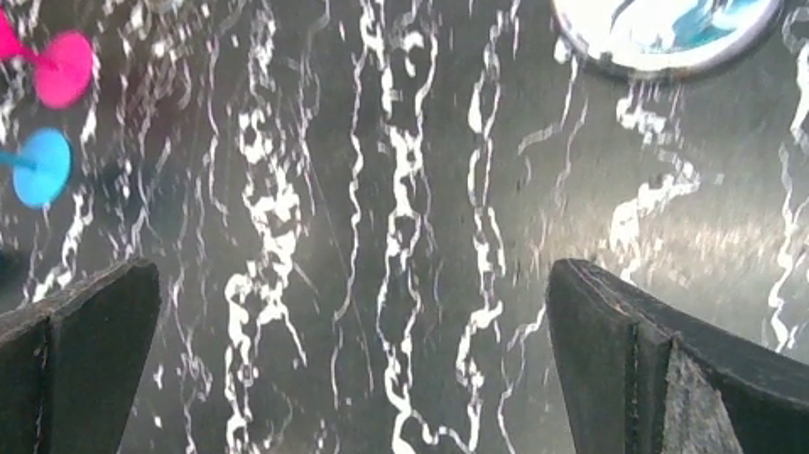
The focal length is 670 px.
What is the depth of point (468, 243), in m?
0.447
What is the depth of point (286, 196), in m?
0.512
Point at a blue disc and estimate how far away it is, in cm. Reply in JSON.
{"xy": [39, 184], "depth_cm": 62.4}
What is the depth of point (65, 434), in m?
0.103
